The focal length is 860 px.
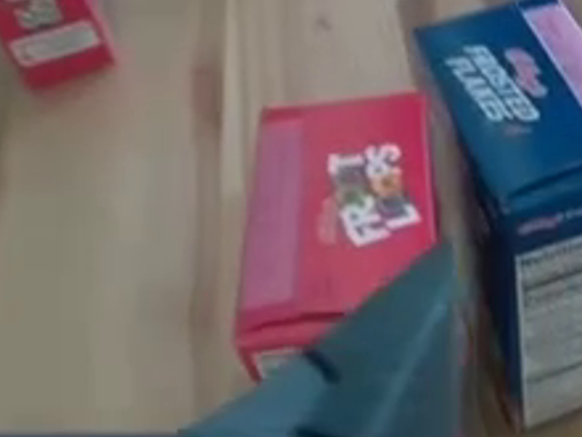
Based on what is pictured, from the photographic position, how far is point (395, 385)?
0.070 m

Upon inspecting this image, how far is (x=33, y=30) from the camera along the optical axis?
42.3 centimetres

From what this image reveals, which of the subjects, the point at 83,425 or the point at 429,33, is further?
the point at 83,425

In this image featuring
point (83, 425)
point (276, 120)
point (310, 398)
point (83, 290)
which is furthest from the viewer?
point (83, 290)

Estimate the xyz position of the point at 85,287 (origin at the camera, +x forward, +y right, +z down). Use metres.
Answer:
(0.364, -0.076, 0.025)

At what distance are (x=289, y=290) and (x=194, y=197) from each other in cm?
19.7

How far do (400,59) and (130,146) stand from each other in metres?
0.128

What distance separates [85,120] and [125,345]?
12.9 centimetres

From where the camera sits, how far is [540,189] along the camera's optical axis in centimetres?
19.3

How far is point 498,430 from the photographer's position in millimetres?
283

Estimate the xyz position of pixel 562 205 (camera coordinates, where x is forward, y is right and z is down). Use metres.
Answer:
(0.194, 0.063, -0.003)

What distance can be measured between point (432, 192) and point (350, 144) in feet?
0.084

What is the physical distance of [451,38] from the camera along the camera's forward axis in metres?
0.227

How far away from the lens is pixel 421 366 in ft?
0.263

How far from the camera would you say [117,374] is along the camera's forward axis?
334mm

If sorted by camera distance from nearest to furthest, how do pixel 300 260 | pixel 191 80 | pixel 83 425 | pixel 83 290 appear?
pixel 300 260
pixel 83 425
pixel 83 290
pixel 191 80

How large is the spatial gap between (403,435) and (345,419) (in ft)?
0.039

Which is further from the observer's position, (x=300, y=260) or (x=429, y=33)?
(x=429, y=33)

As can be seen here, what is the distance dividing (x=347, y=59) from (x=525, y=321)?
8.55 inches

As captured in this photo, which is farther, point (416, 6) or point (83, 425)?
point (416, 6)

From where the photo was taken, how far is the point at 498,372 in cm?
26.7

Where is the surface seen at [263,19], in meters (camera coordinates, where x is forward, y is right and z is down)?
(0.448, -0.013, -0.102)

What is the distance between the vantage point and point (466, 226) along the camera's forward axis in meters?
0.229
